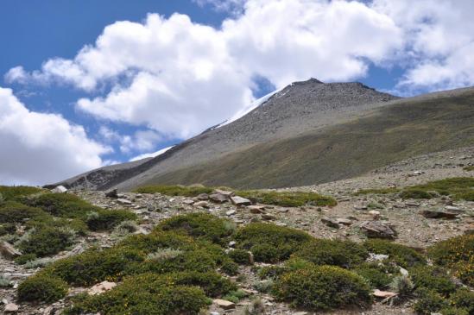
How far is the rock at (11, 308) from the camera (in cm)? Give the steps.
Endpoints: (4, 307), (19, 307)
True size ~ 33.1 cm
Size in the image = 19 - 4 = 15 px
Focal length ~ 440 px
Distance = focal length * true size / size in the image = 440 * 33.1 / 15 = 970.9 cm
